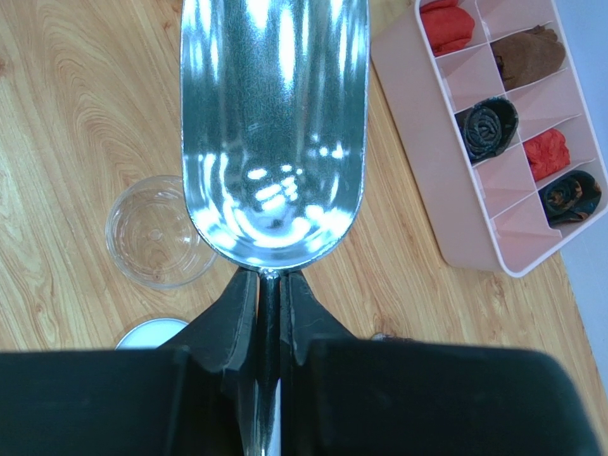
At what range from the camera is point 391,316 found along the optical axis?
0.462 metres

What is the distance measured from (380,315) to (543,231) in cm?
22.3

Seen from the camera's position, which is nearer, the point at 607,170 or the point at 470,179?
the point at 470,179

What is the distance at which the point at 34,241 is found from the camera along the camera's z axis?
29.2cm

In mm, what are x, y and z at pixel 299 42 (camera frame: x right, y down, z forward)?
(-1, -49, 108)

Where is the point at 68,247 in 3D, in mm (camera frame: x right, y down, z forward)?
(-185, 16, 303)

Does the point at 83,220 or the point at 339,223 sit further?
the point at 83,220

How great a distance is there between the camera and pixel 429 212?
1.613ft

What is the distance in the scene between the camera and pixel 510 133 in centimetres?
46.1

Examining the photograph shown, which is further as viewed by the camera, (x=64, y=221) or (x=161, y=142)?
(x=161, y=142)

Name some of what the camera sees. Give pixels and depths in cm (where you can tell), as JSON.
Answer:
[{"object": "white lid", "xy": [151, 333], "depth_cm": 32.7}, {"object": "empty shiny metal scoop", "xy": [275, 124], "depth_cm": 11.1}, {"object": "clear empty cup", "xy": [157, 232]}, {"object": "pink compartment box", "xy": [475, 238], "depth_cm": 44.9}]

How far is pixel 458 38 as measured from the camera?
460 mm

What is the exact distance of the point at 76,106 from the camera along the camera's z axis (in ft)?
1.026

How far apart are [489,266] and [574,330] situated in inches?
11.42

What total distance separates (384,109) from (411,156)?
0.062 metres

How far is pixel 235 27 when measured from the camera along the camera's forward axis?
106mm

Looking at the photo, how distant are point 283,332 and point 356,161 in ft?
0.176

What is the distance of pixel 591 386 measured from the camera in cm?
64.3
